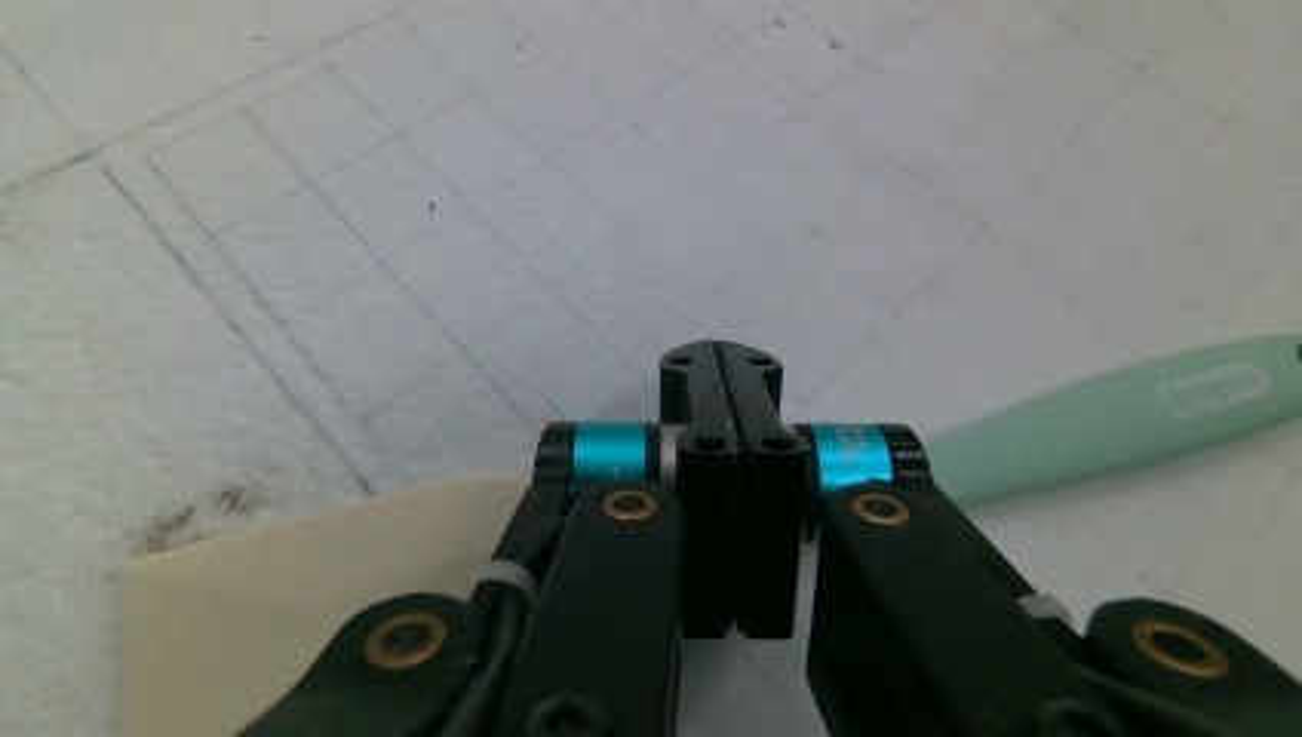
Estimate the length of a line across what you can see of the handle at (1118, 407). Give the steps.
True size ≈ 1.9 cm
Edge pixels: (1108, 371), (1135, 466)
Apparent size = √((1135 - 1108)² + (466 - 371)²) = 99 px
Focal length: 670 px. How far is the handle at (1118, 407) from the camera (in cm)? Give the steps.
Depth = focal length · true size / apparent size = 670 · 1.9 / 99 = 12.9 cm
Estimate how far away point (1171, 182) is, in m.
0.16
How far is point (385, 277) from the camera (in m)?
0.12
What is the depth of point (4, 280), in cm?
11.1
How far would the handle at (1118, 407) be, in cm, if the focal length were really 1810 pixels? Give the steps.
Depth = focal length · true size / apparent size = 1810 · 1.9 / 99 = 34.7 cm
